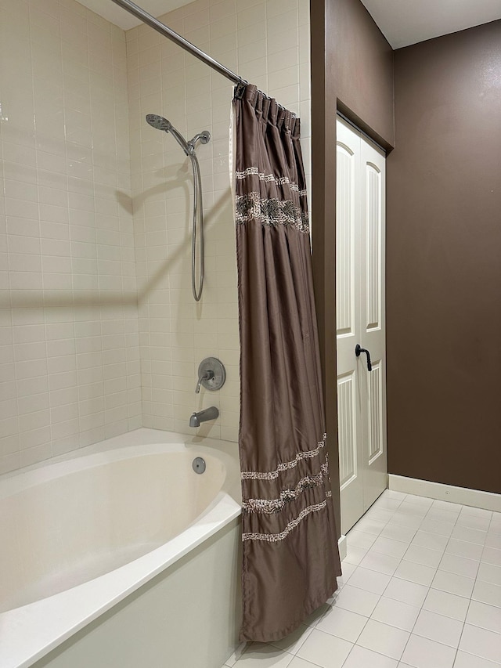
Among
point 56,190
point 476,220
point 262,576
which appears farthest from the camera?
point 476,220

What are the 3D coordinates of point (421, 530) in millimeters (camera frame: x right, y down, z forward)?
(886, 1017, 2496)

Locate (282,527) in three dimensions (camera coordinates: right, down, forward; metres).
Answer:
(0.11, 0.67, 1.66)

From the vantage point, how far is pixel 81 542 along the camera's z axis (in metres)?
1.98

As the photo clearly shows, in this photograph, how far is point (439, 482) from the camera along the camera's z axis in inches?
112

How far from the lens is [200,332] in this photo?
2406mm

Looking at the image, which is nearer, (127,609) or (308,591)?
(127,609)

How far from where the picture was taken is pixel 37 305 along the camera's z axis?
2068 mm

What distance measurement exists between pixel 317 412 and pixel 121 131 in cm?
176

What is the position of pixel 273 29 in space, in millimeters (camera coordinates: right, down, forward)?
(100, -1314, 2080)

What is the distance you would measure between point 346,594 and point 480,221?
2.00m

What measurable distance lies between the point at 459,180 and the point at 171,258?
165cm

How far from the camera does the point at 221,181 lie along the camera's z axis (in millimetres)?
2262

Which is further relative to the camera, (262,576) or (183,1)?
(183,1)

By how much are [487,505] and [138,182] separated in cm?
260

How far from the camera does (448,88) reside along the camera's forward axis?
105 inches

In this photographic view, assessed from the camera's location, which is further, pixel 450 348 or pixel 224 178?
pixel 450 348

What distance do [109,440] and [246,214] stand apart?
54.2 inches

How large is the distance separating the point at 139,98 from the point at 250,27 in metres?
0.70

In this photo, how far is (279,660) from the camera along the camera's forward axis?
1.63 meters

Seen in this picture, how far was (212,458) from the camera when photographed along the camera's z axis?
7.07ft

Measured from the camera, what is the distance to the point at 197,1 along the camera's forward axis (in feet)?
7.50

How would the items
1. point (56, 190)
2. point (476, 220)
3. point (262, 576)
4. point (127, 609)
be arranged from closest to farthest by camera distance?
point (127, 609)
point (262, 576)
point (56, 190)
point (476, 220)
